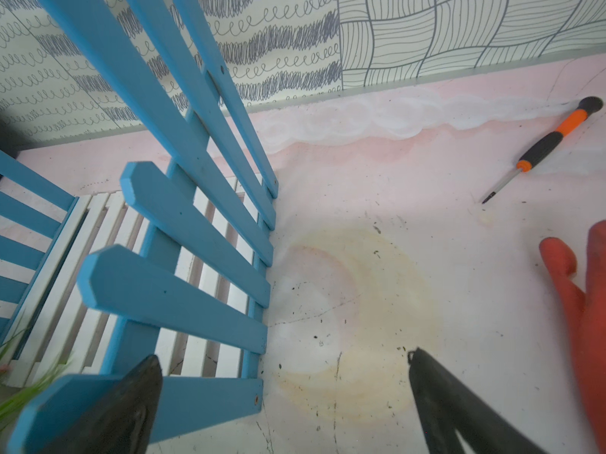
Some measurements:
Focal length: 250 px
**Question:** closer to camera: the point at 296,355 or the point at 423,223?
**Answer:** The point at 296,355

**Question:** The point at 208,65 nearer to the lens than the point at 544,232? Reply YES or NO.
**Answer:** YES

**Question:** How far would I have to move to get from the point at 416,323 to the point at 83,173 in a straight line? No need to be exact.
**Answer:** 49 cm

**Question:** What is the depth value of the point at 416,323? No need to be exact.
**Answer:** 21 cm

